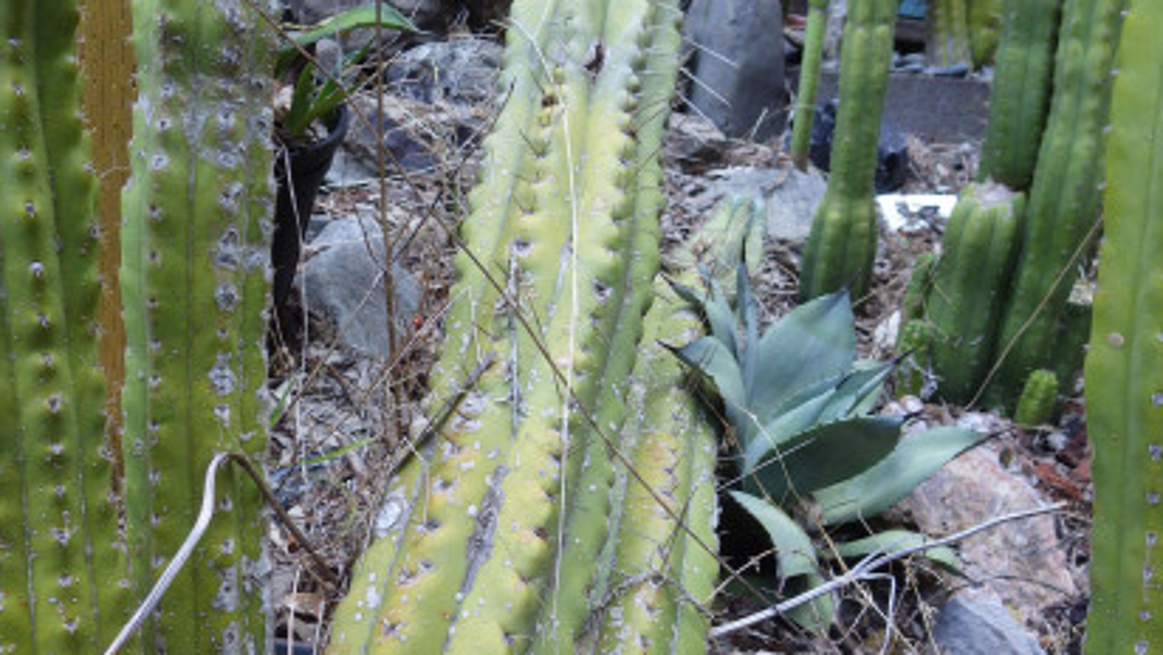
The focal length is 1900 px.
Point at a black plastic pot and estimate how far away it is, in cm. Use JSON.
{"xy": [300, 196], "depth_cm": 178.4}
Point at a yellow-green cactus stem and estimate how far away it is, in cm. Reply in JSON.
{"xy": [1076, 100], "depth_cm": 185.8}
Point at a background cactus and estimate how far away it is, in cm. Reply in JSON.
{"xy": [873, 7], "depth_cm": 213.3}
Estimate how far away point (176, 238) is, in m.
1.148
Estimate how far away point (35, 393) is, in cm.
105.5
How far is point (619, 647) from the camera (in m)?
1.272
